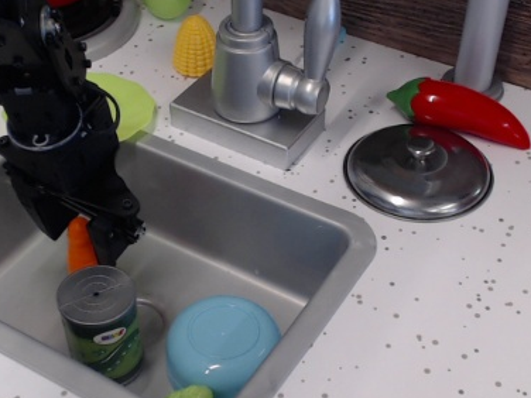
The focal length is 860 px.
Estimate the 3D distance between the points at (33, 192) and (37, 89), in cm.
10.5
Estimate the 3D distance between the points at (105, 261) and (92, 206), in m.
0.041
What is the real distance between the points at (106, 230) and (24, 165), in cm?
6.2
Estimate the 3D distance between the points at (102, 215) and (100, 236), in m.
0.013
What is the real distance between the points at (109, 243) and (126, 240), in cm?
3.5
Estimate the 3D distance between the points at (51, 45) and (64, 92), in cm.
4.6
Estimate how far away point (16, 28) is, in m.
0.361
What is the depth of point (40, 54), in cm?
39.1
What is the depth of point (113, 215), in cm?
48.8
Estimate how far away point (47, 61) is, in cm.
40.3
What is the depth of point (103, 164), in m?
0.494
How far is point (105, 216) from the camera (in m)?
0.491
